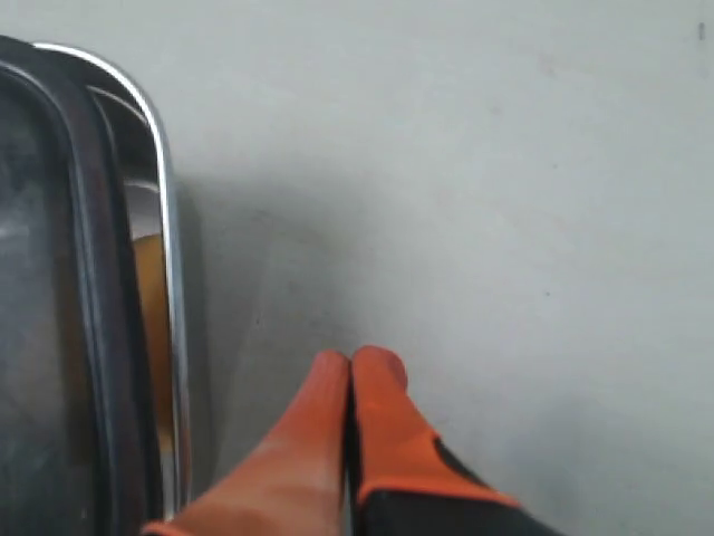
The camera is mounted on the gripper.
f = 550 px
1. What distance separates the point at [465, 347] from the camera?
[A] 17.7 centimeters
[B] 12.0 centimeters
[A] 17.7 centimeters
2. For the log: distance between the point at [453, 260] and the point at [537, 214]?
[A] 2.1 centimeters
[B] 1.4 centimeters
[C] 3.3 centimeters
[C] 3.3 centimeters
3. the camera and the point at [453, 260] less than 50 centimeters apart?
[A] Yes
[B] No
[A] Yes
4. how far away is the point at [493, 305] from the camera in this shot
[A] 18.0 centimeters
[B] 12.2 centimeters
[A] 18.0 centimeters
